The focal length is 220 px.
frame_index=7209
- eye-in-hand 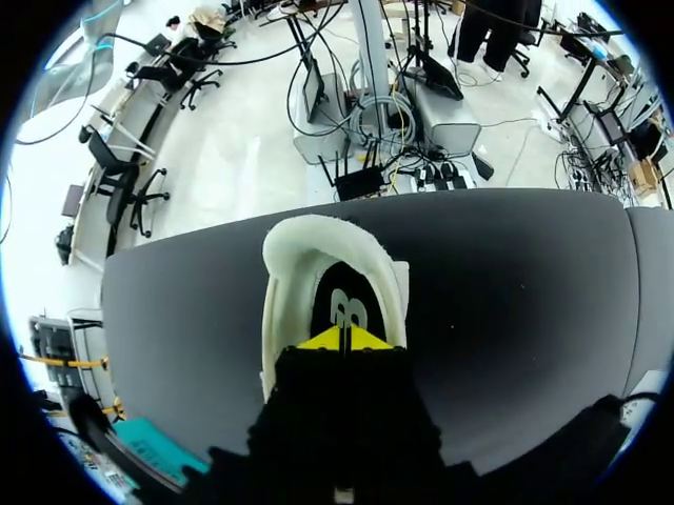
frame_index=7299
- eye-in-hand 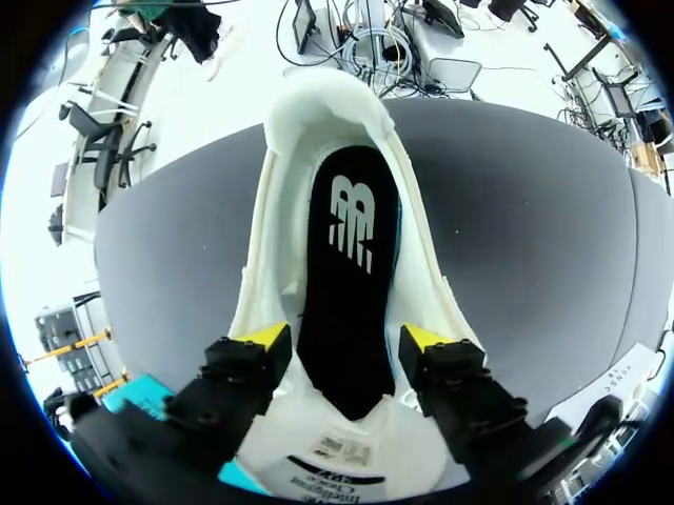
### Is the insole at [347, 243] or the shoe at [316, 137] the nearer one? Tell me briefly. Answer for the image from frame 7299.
The shoe is the nearer one.

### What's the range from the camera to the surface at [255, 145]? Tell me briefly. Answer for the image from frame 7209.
The depth is 1290 millimeters.

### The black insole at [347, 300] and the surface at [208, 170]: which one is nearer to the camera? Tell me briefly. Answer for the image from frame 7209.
The nearer one is the black insole at [347, 300].

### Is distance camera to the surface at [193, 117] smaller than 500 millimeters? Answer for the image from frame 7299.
no

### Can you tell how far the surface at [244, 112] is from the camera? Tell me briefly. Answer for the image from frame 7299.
It's about 1008 millimeters away.

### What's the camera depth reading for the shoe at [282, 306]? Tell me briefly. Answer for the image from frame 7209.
Somewhere near 122 millimeters.

